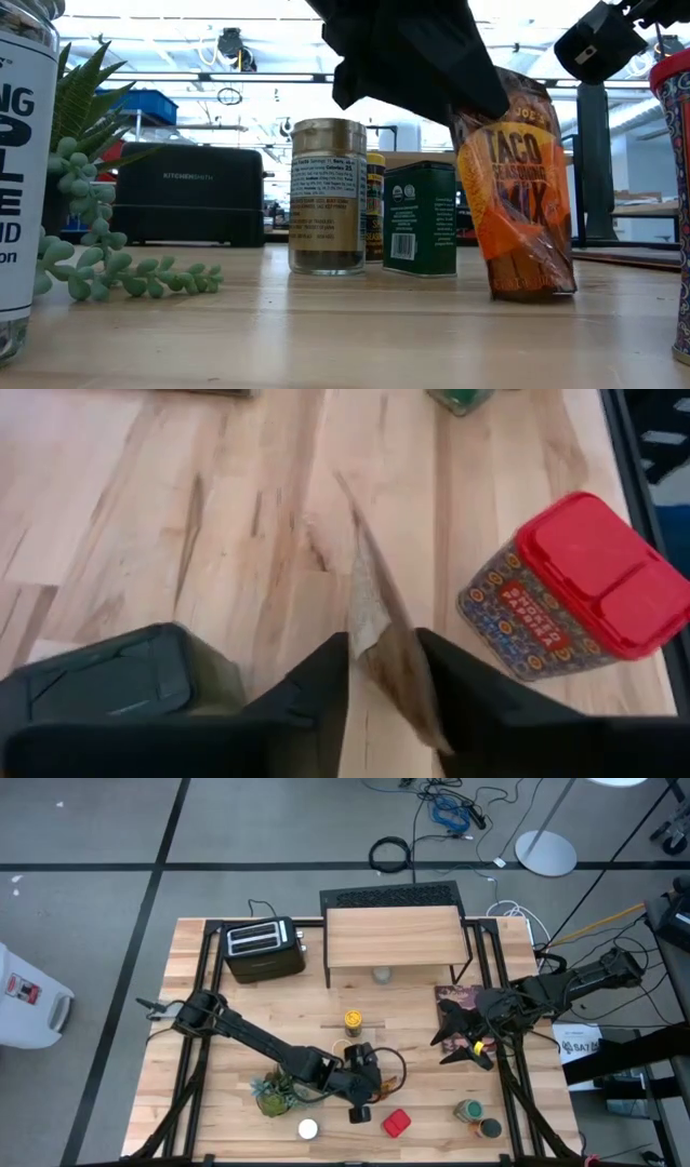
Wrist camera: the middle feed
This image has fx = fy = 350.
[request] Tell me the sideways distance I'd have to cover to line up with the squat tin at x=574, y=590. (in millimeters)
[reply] 76 mm right
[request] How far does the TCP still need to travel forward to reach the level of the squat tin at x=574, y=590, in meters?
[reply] around 0.028 m
